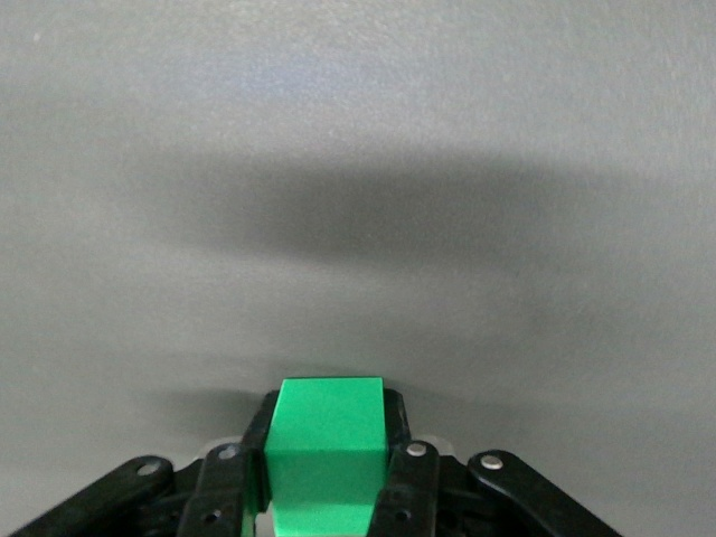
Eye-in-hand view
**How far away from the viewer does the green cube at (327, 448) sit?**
Maybe 12.3 cm.

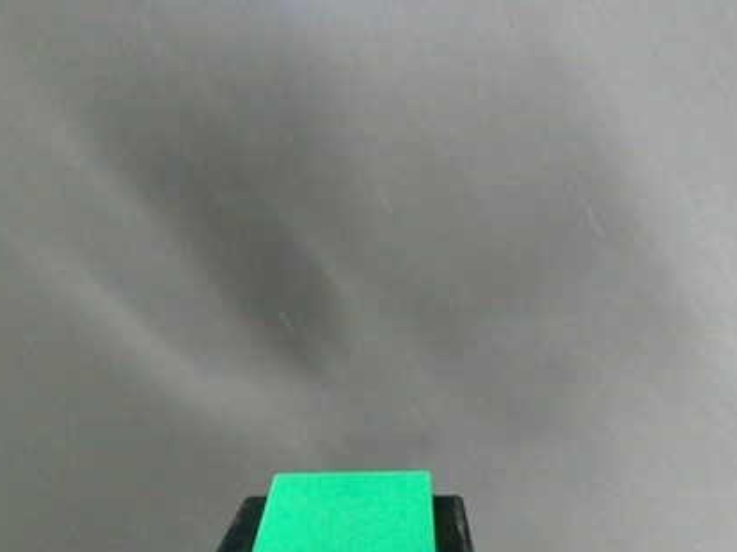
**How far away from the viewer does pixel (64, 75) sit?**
Maybe 17.5 cm.

